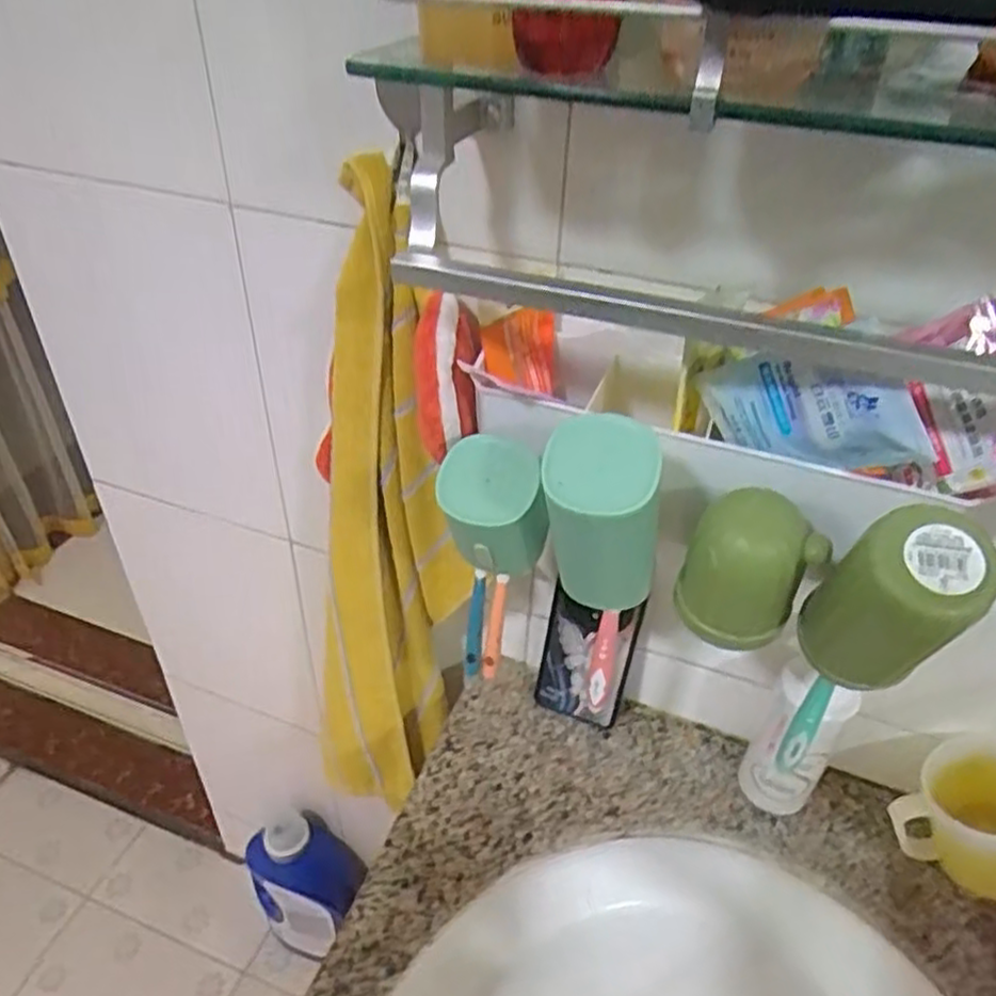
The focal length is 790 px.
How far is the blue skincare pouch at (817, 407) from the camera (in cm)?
42.3
